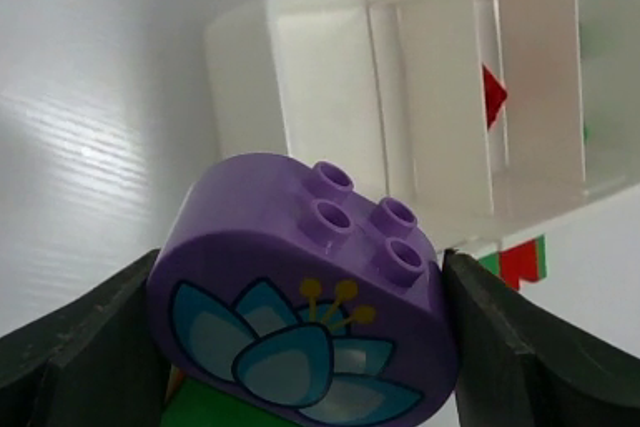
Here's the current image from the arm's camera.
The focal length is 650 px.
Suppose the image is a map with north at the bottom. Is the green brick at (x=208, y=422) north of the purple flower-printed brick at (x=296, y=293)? yes
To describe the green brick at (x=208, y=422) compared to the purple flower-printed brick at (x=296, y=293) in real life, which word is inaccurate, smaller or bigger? bigger
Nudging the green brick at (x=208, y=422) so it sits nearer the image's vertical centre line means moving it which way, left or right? right
